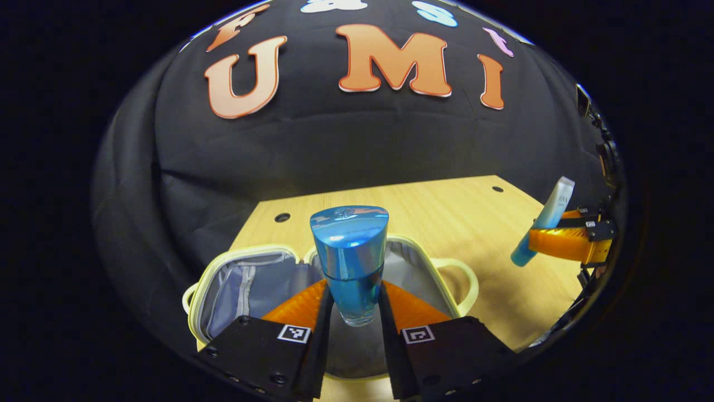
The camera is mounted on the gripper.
[request] Report the depth value at the small yellow suitcase at (222, 273).
[reply] About 29.9 cm.
[request] Give me the direct distance from the spot at pixel (412, 148) to the small yellow suitcase at (222, 273).
[reply] About 71.8 cm.
[request] Which sits closer to the camera, the spot at pixel (449, 309) or the spot at pixel (412, 148), in this frame?
[reply] The spot at pixel (449, 309).
[request] Estimate depth: the spot at pixel (362, 150).
[reply] About 57.5 cm.
[request] Quick one: the spot at pixel (349, 180) or the spot at pixel (461, 233), which is farther out from the camera?
[reply] The spot at pixel (349, 180).
[request] is the spot at pixel (220, 245) further away than 40 cm from cam
Answer yes or no.
[reply] Yes.
